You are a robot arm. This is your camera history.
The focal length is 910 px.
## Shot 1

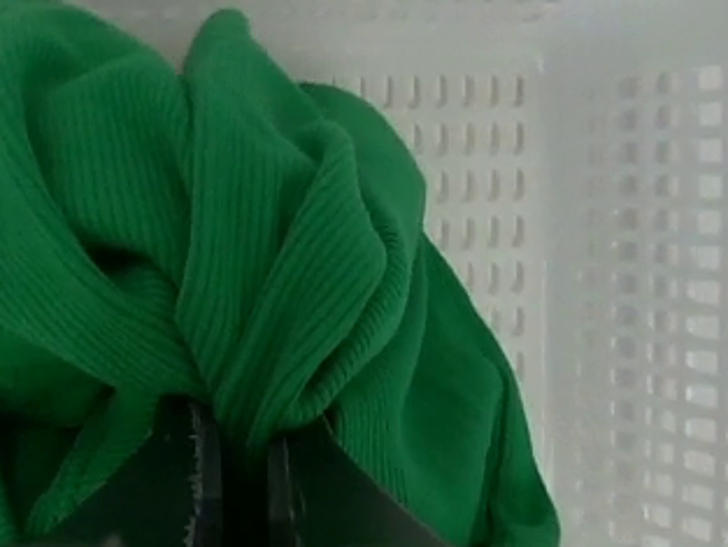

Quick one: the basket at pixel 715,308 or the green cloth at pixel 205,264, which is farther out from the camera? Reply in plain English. Between the basket at pixel 715,308 and the green cloth at pixel 205,264, the one that lies farther from the camera is the basket.
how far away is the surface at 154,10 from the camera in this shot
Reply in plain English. The distance between the camera and the surface at 154,10 comes out to 25.3 cm.
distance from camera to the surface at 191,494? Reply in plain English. Along the camera's viewing axis, the surface at 191,494 is 9.0 cm out.
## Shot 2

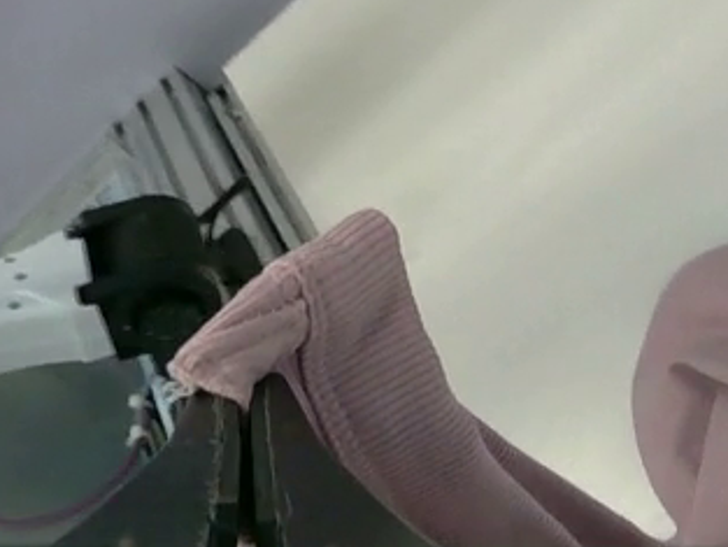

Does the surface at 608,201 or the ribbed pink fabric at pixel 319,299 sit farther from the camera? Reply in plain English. Comparing the surface at 608,201 with the ribbed pink fabric at pixel 319,299, the object at greater depth is the surface at 608,201.
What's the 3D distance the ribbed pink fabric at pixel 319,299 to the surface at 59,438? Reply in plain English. A string stretched from the ribbed pink fabric at pixel 319,299 to the surface at 59,438 would measure 60.3 cm.
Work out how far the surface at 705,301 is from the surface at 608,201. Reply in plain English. The distance separating the surface at 705,301 and the surface at 608,201 is roughly 8.5 cm.
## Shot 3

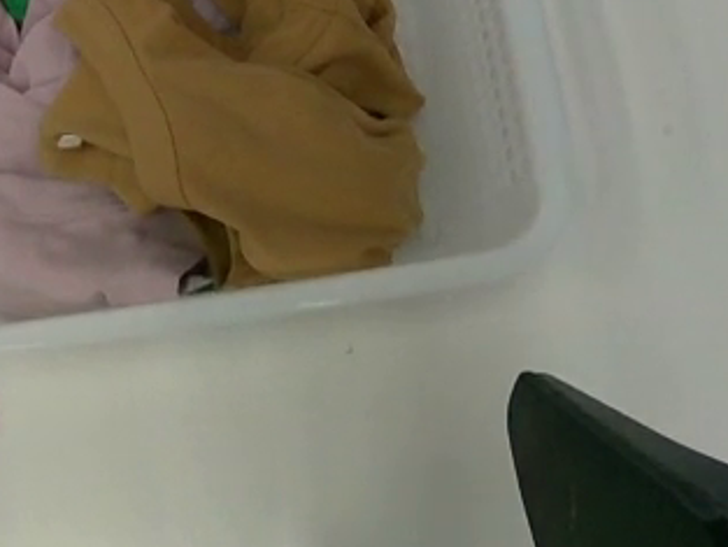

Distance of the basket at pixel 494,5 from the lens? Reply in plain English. The picture puts the basket at pixel 494,5 at a depth of 44.1 cm.
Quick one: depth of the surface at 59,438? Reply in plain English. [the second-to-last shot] The surface at 59,438 has a depth from the camera of 68.0 cm.
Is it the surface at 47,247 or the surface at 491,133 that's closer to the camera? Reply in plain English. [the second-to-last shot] Of the surface at 47,247 and the surface at 491,133, nearest the camera position is the surface at 47,247.
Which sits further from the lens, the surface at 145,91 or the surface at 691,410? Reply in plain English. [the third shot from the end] Given the surface at 691,410 and the surface at 145,91, the farther one from the lens is the surface at 691,410.
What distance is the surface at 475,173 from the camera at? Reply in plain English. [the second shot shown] The surface at 475,173 is at a depth of 56.9 cm.
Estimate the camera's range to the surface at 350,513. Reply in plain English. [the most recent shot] The distance from the camera to the surface at 350,513 is 46.9 cm.
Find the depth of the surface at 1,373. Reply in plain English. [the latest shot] Looking through the camera, the surface at 1,373 is about 49.0 cm away.
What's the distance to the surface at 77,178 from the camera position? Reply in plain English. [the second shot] From the lens, the surface at 77,178 is about 80.8 cm away.
